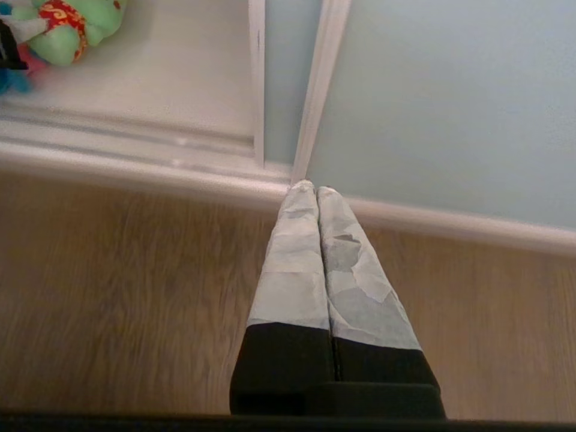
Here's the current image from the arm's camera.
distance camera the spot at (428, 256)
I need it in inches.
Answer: 29.4 in
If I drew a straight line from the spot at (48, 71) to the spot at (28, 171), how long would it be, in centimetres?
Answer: 19.3 cm
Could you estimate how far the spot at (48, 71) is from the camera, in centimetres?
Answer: 69.6 cm
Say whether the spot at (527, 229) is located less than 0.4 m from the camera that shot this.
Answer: No
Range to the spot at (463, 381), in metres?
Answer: 0.687 m
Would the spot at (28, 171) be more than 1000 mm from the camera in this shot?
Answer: No
